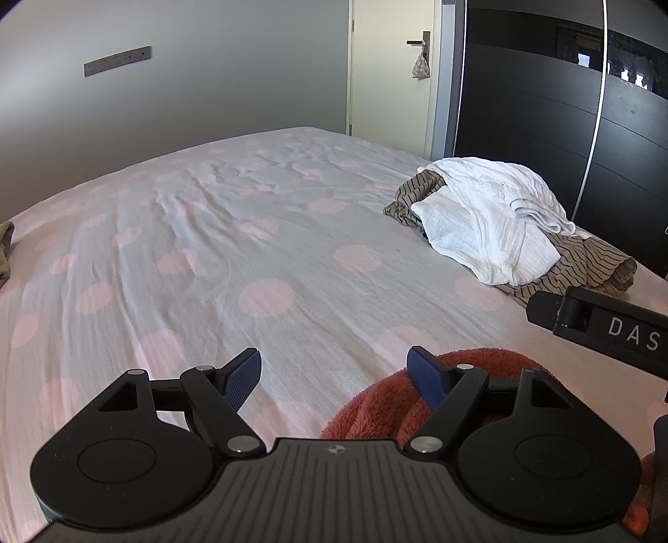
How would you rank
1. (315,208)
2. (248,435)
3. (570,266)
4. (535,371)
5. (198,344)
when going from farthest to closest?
(315,208) → (570,266) → (198,344) → (535,371) → (248,435)

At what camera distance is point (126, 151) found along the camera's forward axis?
1.474 m

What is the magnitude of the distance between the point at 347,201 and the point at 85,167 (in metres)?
1.778

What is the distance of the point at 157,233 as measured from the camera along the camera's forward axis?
511 millimetres

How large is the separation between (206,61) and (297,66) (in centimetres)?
67.7

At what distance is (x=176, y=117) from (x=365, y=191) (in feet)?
5.338

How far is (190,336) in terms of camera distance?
32.5 centimetres

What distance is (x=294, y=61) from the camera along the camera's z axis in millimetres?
1832

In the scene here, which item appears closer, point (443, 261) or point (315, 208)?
point (443, 261)

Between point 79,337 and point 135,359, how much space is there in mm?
113

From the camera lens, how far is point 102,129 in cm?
130.5

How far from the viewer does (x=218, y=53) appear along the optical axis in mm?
1501

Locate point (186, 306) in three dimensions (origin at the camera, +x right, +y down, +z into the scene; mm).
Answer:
(-191, 34, 365)

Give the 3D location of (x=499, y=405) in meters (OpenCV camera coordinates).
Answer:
(0.052, 0.040, 0.083)

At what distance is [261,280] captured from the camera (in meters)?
0.409

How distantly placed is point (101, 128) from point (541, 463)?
2.128m

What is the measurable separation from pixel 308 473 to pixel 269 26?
2375mm

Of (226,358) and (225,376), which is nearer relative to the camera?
(225,376)

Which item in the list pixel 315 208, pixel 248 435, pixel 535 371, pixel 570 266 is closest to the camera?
pixel 248 435

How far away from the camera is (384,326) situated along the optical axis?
1.134ft

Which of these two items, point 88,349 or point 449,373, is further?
point 88,349

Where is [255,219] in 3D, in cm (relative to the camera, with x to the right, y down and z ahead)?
(-14.6, -10.9, 54.6)

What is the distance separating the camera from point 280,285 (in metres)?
0.401
